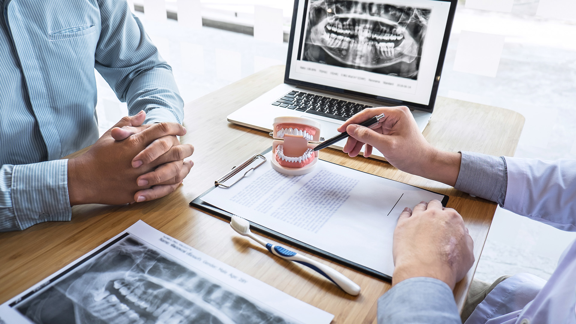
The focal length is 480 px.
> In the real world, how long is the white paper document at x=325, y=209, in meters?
Probably 0.320m.
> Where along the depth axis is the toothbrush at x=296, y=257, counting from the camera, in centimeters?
55.5cm, roughly.
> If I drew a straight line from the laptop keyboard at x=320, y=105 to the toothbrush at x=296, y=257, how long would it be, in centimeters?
The distance is about 44.1cm.
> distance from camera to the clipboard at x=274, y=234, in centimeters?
I'd estimate 59.9cm.
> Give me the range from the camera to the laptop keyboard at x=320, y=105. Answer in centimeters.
It's roughly 93.3cm from the lens.
